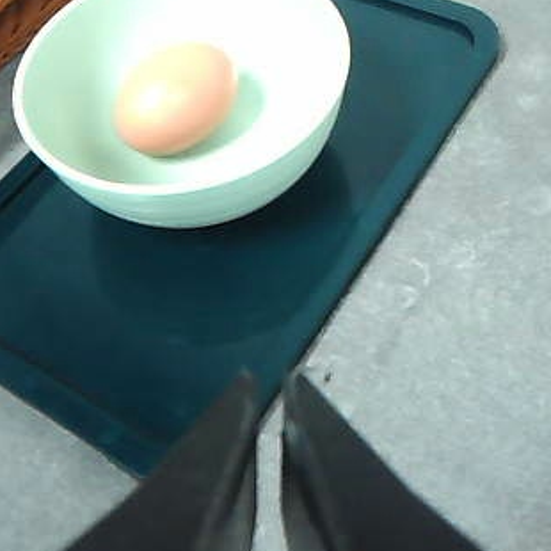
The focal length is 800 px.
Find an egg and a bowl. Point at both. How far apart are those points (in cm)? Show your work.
Egg: at (175, 96), depth ≈ 34.1 cm
Bowl: at (281, 31), depth ≈ 35.2 cm
Difference in the image plane ≈ 5.5 cm
Depth difference = 35.2 − 34.1 = 1.1 cm
Straight-line distance = √(difference in the image plane² + depth difference²) = √(5.5² + 1.1²) = 5.6 cm
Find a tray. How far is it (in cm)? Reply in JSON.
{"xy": [112, 322], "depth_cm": 31.7}
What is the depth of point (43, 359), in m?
0.311
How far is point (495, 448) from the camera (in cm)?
27.7
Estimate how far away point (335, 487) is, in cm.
8.7
